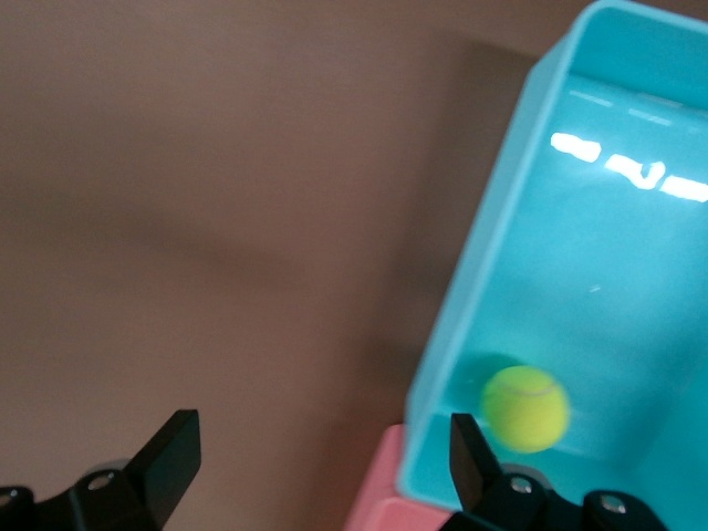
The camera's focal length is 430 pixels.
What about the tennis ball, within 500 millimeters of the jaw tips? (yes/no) Yes.
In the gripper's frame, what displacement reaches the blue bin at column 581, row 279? Right: 192 millimeters, up: 29 millimeters, forward: 179 millimeters.
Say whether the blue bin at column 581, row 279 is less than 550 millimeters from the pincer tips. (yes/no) Yes.
